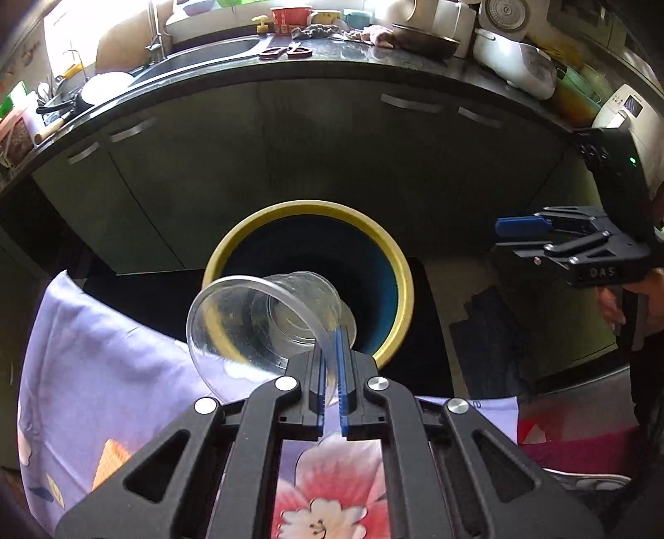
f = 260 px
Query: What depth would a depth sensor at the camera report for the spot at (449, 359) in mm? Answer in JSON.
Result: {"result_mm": 864}
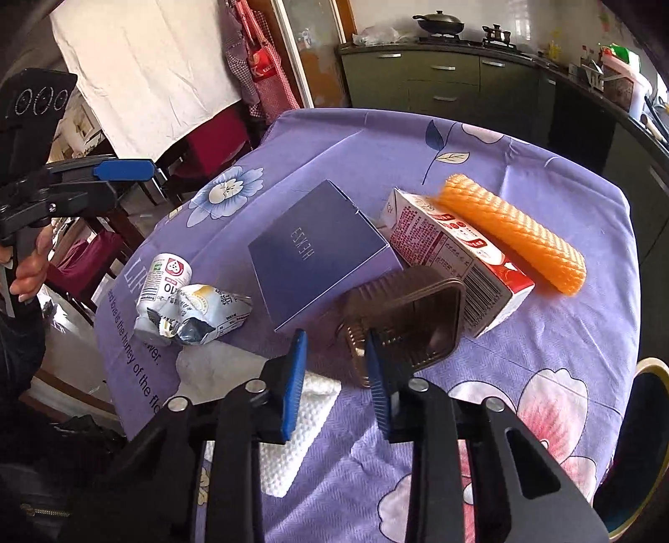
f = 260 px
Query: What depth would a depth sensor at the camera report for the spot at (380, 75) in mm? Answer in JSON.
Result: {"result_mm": 1240}
